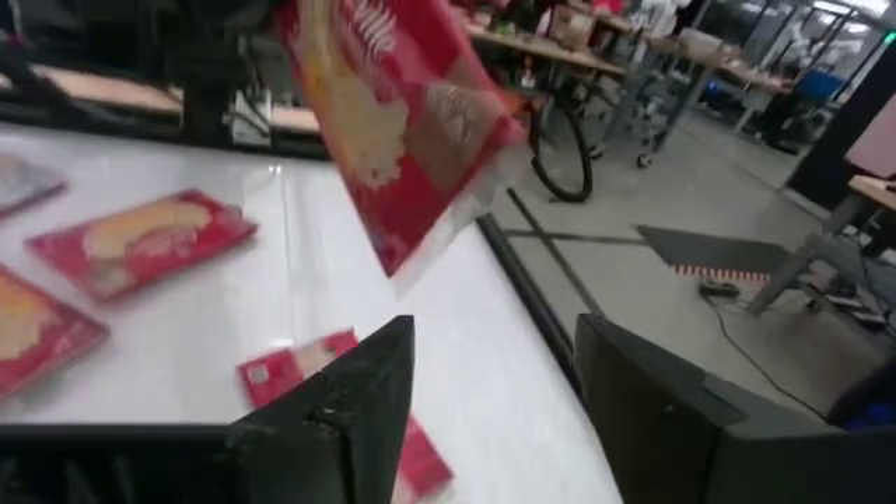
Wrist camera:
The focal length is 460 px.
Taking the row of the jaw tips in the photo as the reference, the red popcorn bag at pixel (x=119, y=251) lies above it.
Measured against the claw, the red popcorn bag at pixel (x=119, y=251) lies left.
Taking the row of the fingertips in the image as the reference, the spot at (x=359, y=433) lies below it.
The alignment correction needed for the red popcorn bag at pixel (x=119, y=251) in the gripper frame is 303 millimetres to the left and 80 millimetres down.
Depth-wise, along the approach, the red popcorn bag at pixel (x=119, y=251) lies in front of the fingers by 277 millimetres.
